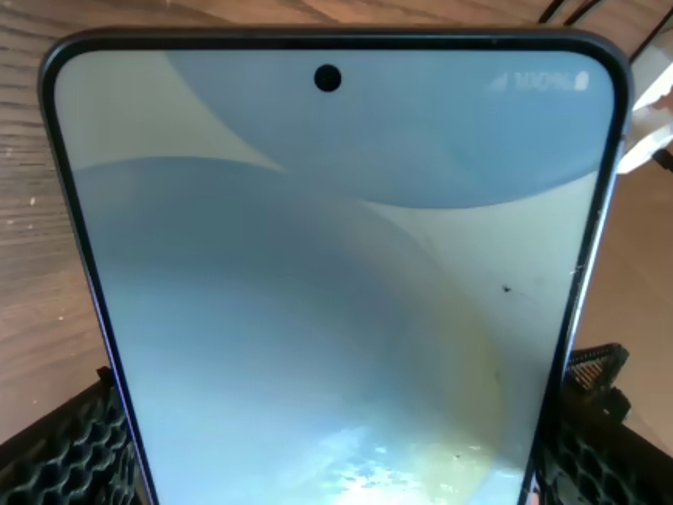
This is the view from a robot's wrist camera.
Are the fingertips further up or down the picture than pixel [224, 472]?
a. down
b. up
b. up
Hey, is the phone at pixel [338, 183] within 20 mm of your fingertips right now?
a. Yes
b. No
b. No
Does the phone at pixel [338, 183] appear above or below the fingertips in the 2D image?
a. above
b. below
a. above
